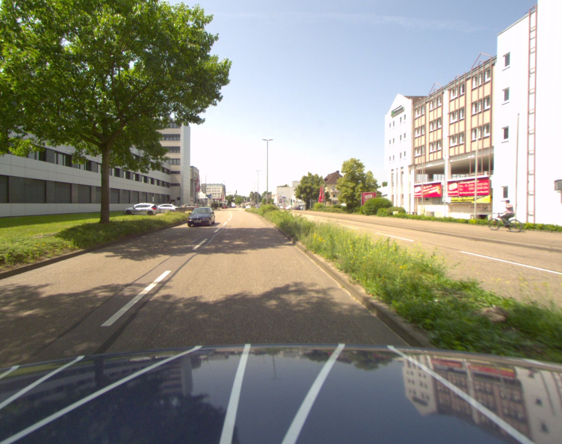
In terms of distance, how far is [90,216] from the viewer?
24.0m

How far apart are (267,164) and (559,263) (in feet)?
102

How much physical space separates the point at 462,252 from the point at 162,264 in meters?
10.5

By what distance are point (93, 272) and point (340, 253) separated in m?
6.24

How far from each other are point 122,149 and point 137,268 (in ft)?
30.0

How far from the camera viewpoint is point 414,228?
20.4m

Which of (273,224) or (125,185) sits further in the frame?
(125,185)

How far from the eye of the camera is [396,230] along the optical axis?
19.7 meters

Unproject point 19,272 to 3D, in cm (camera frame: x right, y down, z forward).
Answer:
(-630, 121, 601)

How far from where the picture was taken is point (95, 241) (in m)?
9.52

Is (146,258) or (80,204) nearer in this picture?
(146,258)

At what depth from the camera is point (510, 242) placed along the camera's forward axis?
531 inches

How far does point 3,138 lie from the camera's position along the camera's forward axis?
11.0 m

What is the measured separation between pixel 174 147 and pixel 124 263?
7041cm

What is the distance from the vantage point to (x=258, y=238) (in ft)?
42.5

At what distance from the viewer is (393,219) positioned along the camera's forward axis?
29.6 metres

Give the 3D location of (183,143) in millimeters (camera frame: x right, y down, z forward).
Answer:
(-26225, -20889, 70000)

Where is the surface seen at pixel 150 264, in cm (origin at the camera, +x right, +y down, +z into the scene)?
(-374, 122, 758)

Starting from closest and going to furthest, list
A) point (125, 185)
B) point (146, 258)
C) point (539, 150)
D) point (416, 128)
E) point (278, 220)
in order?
1. point (146, 258)
2. point (278, 220)
3. point (539, 150)
4. point (125, 185)
5. point (416, 128)

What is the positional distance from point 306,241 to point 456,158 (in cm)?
3499

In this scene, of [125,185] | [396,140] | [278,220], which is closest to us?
[278,220]

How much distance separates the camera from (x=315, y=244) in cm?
796

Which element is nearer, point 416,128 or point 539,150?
point 539,150
